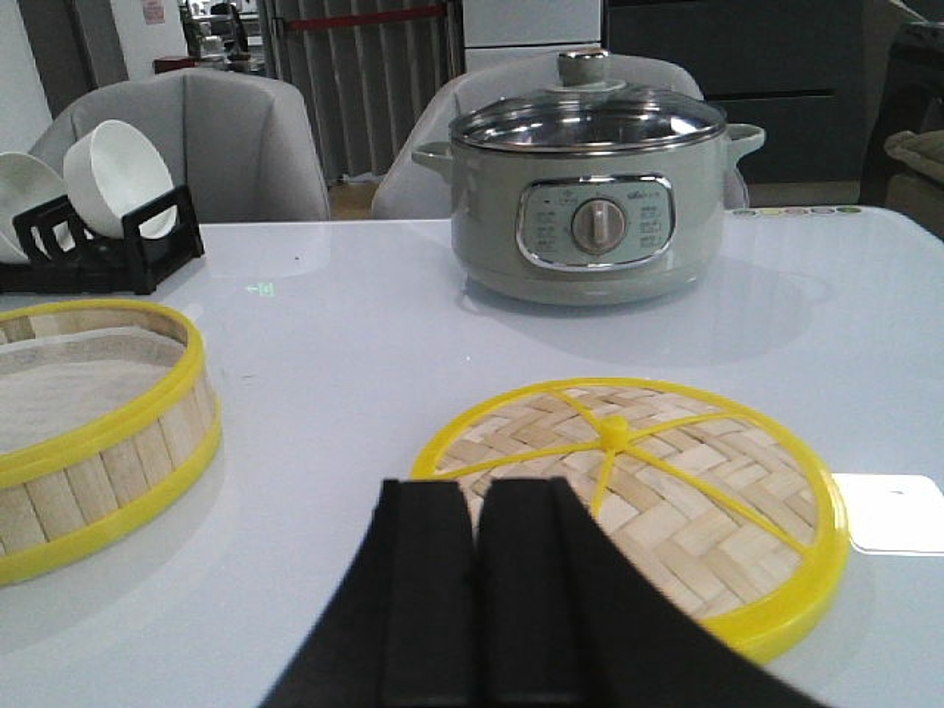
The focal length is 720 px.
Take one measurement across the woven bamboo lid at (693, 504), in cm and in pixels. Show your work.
Physical size: about 21.3 cm
Endpoints: (488, 401), (839, 577)
Size in the image = sqrt((839 - 488)^2 + (577 - 401)^2) = 393 px
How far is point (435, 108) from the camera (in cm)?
101.6
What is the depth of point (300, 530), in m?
0.39
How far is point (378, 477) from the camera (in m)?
0.43
